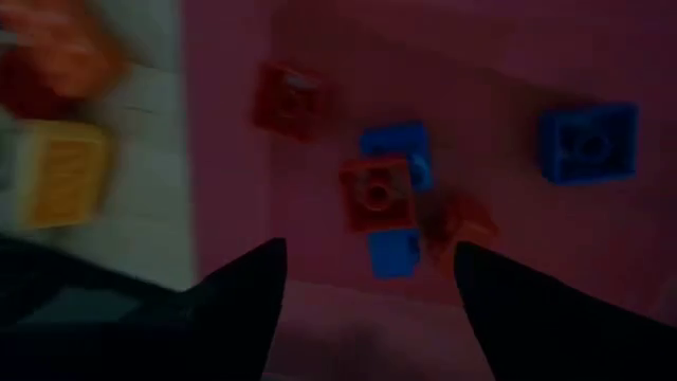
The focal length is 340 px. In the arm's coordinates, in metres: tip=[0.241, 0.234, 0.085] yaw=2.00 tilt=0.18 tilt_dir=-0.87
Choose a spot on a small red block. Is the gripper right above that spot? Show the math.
Small red block: pixel (374, 178)
Spot straight below the gripper: (384, 188)
Error right in the image ≈ -0.005 m
Error up in the image ≈ 0.004 m
Image right, in the arm's axes = (cos(yaw), sin(yaw)) = (cos(2.00), sin(2.00)) = (-0.416, 0.909)
Image up, in the arm's axes = (-sin(yaw), cos(yaw)) = (-0.909, -0.416)
Move = error right × image right + error up × image up = -0.005 × (-0.416, 0.909) + 0.004 × (-0.909, -0.416) = (-0.002, -0.006) m
New position = tip + move = (0.241, 0.234) + (-0.002, -0.006) = (0.239, 0.228) m
Length of the move = √((-0.002)² + (-0.006)²) = 0.006 m
Lined up (within 0.02 m)? 0.006 < 0.02, so yes
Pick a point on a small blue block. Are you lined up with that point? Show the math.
Small blue block: pixel (586, 135)
Spot straight below the gripper: (384, 188)
Error right in the image ≈ 0.090 m
Error up in the image ≈ 0.023 m
Image right, in the arm's axes = (cos(yaw), sin(yaw)) = (cos(2.00), sin(2.00)) = (-0.416, 0.909)
Image up, in the arm's axes = (-sin(yaw), cos(yaw)) = (-0.909, -0.416)
Move = error right × image right + error up × image up = 0.090 × (-0.416, 0.909) + 0.023 × (-0.909, -0.416) = (-0.058, 0.072) m
New position = tip + move = (0.241, 0.234) + (-0.058, 0.072) = (0.183, 0.306) m
Length of the move = √((-0.058)² + 0.072²) = 0.092 m
Lined up (within 0.02 m)? 0.092 ≥ 0.02, so no
